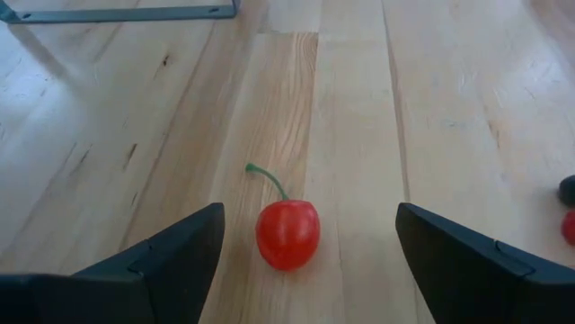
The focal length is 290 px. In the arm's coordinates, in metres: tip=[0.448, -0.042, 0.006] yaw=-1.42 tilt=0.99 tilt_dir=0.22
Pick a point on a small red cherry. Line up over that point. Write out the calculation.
Small red cherry: pixel (287, 233)
Where the gripper would land: (316, 215)
Offset right in the picture: about -0.010 m
Offset up in the picture: about -0.008 m
Picture right, in the arm's axes = (cos(yaw), sin(yaw)) = (cos(-1.42), sin(-1.42)) = (0.150, -0.989)
Picture up, in the arm's axes = (-sin(yaw), cos(yaw)) = (0.989, 0.150)
Move = offset right * picture right + offset up * picture up = -0.010 * (0.150, -0.989) + (-0.008) * (0.989, 0.150) = (-0.009, 0.009) m
Goal = tip + move = (0.448, -0.042) + (-0.009, 0.009) = (0.439, -0.033) m
Distance to move = sqrt((-0.009)^2 + 0.009^2) = 0.013 m
Already lined up (within 0.02 m)? 0.013 < 0.02, so yes
